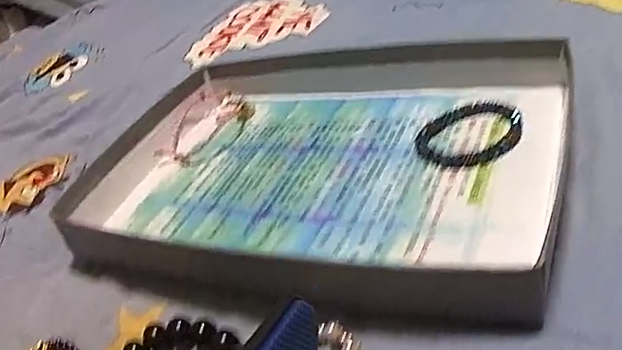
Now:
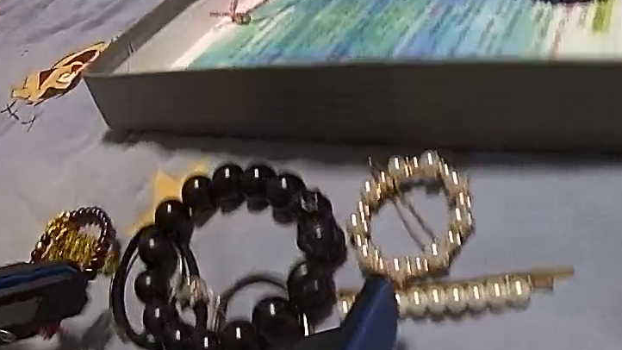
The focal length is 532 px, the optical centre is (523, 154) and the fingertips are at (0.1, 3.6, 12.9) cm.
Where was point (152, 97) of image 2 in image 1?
[112, 245]
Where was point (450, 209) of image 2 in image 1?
out of view
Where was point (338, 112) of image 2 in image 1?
[263, 283]
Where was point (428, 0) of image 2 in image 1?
[339, 158]
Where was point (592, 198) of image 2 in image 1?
out of view
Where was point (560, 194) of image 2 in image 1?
out of view
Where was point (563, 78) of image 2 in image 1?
[428, 276]
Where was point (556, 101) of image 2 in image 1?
[425, 289]
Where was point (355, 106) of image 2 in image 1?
[277, 279]
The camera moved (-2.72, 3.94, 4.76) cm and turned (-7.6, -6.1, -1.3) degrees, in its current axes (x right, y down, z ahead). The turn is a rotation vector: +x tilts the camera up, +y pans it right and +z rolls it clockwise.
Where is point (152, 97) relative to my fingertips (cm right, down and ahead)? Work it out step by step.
Same point in image 1: (112, 245)
Lens distortion: too large to triangulate
Depth by eye ≈ 19.3 cm
Right of the camera ≈ -16.5 cm
Down from the camera ≈ -2.5 cm
From the fingertips = (right, down, depth) - fingertips = (-16.5, -2.5, 19.3) - (0.1, 3.6, 12.9) = (-16.6, -6.1, 6.4) cm
Between the fingers? no
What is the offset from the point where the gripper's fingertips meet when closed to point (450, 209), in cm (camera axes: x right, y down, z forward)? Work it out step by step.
Same point in image 1: out of view, so can't triangulate
Depth by eye ≈ 15.7 cm
Right of the camera = (x - centre x) · depth / focal length = (450 - 523) · 15.7 / 532 = -2.2 cm
Down from the camera = (y - centre y) · depth / focal length = (209 - 154) · 15.7 / 532 = 1.6 cm
From the fingertips = (right, down, depth) - fingertips = (-2.2, 1.6, 15.7) - (0.1, 3.6, 12.9) = (-2.3, -2.0, 2.8) cm
Between the fingers? no
